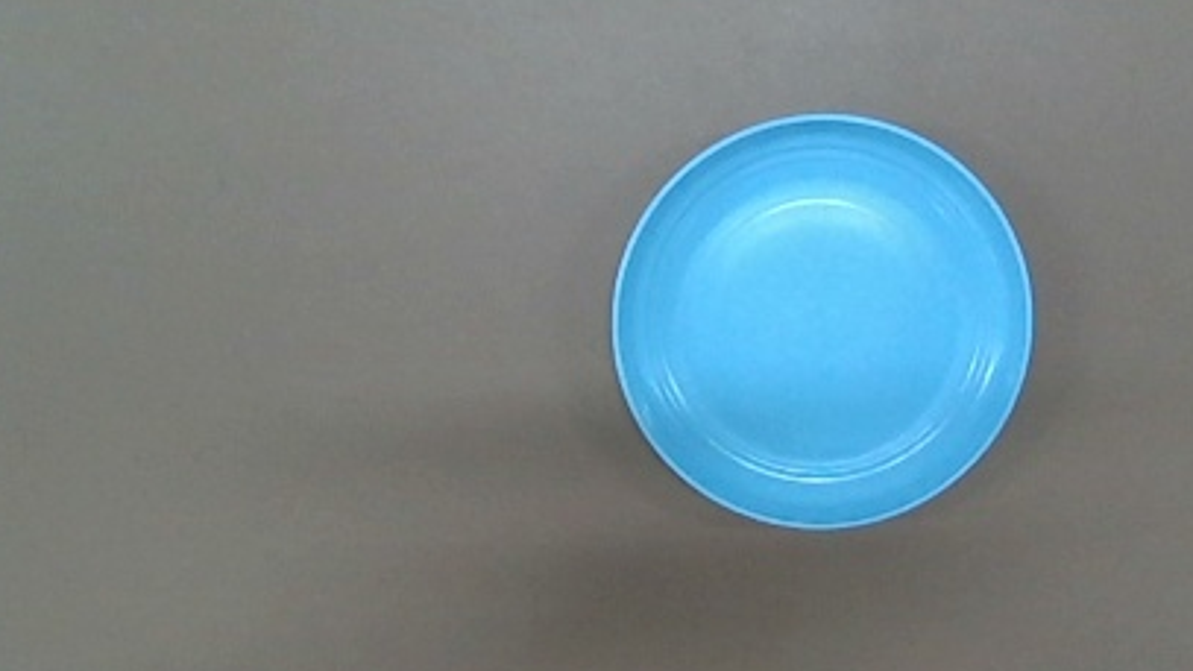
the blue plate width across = 197 mm
